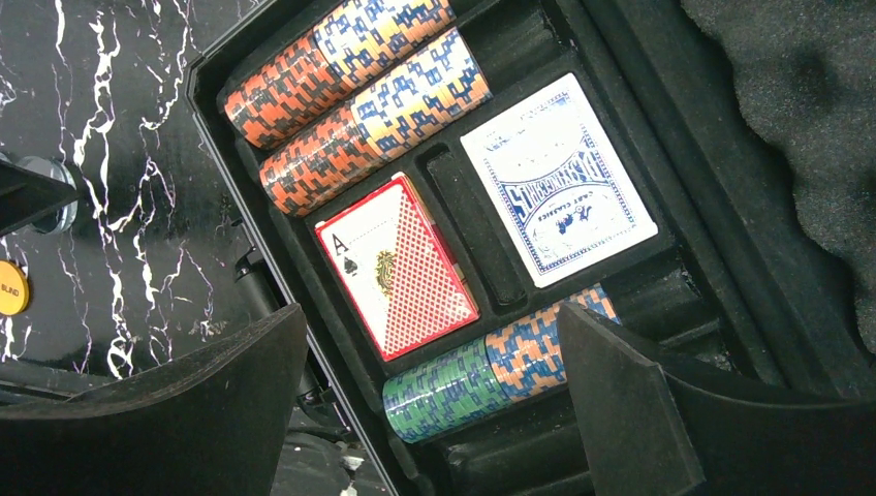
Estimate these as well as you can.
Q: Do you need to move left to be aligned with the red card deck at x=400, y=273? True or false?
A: true
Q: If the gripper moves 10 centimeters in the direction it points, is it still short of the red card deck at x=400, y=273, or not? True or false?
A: false
